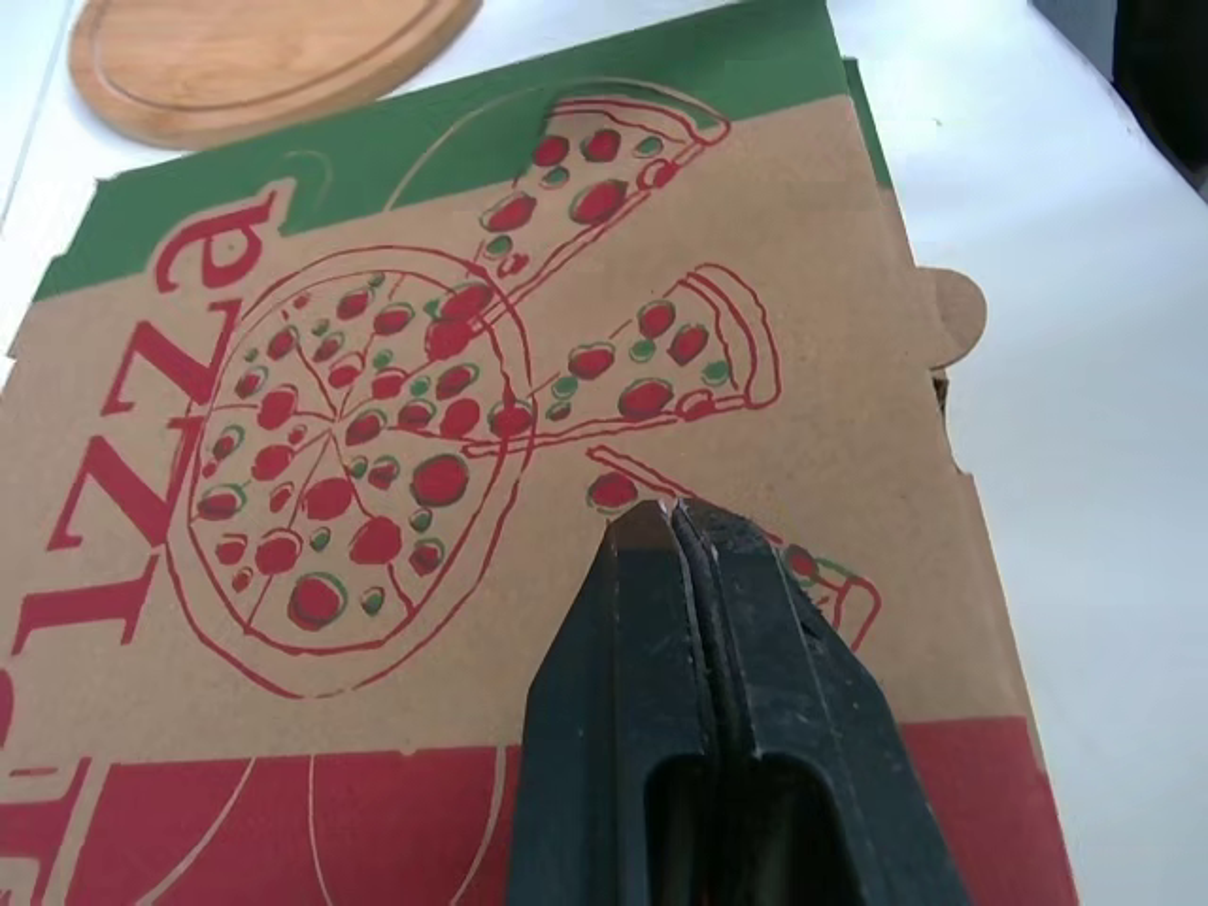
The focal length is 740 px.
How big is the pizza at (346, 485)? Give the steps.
Actual size ≈ 8.7 cm
Endpoints: (272, 688), (434, 251)
Size in pixels = sqrt((434 - 272)^2 + (688 - 251)^2) = 466 px
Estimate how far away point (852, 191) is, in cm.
12.2
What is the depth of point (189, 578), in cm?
13.1
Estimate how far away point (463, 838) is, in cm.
9.2
